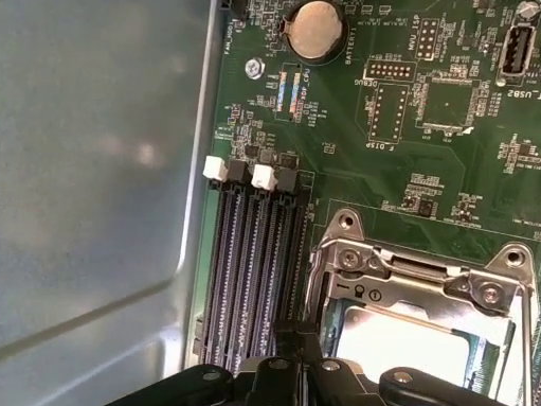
Camera-to-pale square near <401, 340> range? Round it. 14 centimeters
Report the depth value at the surface at <259, 244>. Round it. 17 centimeters
distance from camera to the surface at <316, 9>? Round it. 15 centimeters
Are the camera and the surface at <93, 316> more than 20 centimeters apart? No
At what distance from the camera does the surface at <183, 54> appear? Round it. 15 centimeters
Depth to the surface at <256, 119>, please. Round it. 17 centimeters
